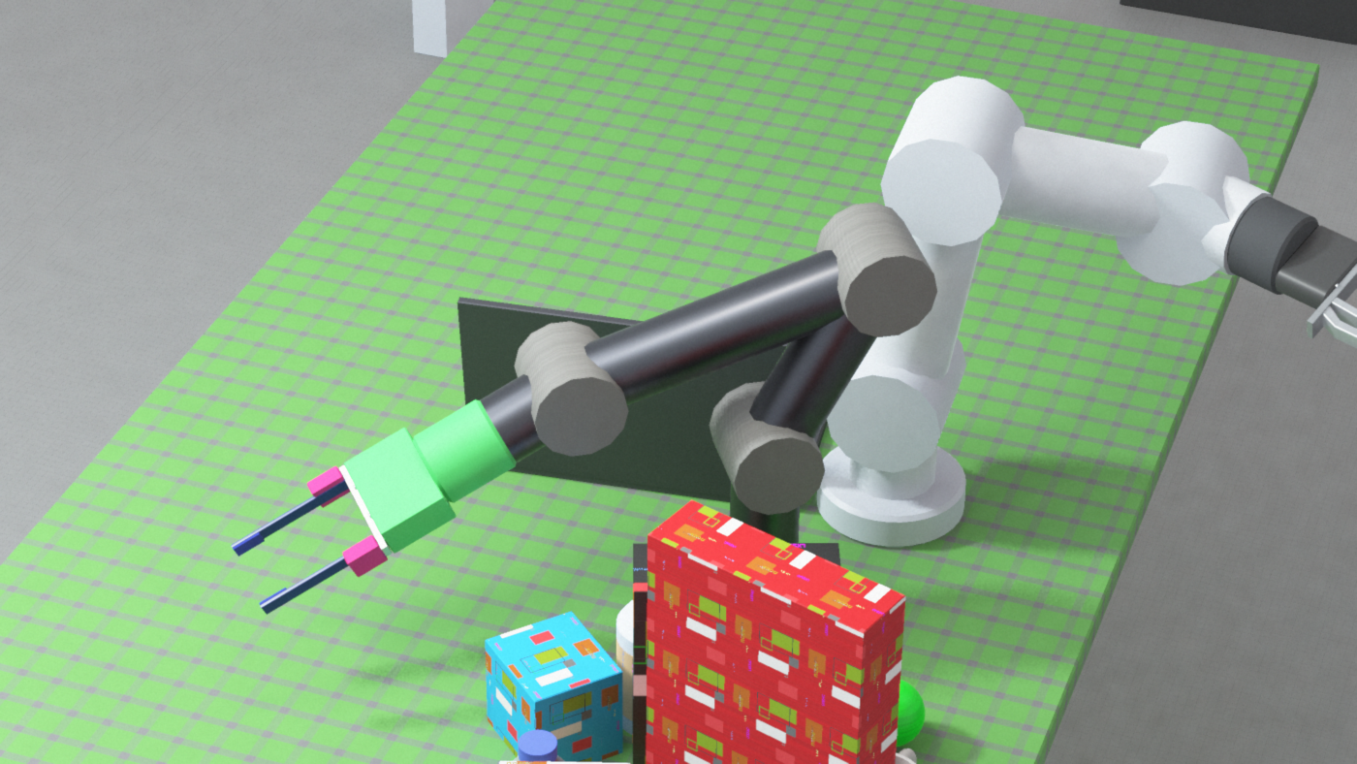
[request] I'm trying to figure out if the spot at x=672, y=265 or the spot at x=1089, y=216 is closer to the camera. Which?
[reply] The nearer one is the spot at x=1089, y=216.
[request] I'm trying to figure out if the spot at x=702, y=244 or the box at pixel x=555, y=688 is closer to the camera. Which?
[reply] The nearer one is the box at pixel x=555, y=688.
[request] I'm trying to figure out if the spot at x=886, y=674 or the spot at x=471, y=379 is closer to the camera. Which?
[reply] The nearer one is the spot at x=886, y=674.
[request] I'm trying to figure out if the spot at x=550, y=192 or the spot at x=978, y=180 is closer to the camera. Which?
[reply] The nearer one is the spot at x=978, y=180.
